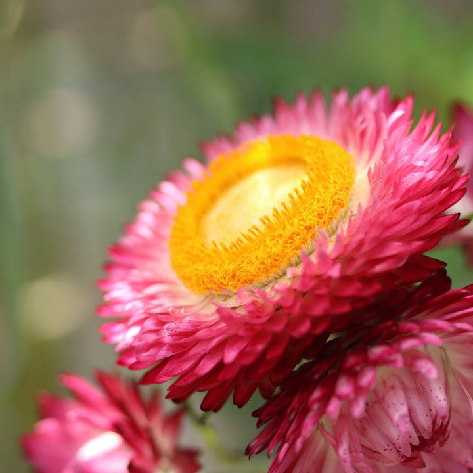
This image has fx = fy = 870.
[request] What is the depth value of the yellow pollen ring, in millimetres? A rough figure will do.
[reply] 116 mm
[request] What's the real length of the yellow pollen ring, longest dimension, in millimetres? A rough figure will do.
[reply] 28 mm
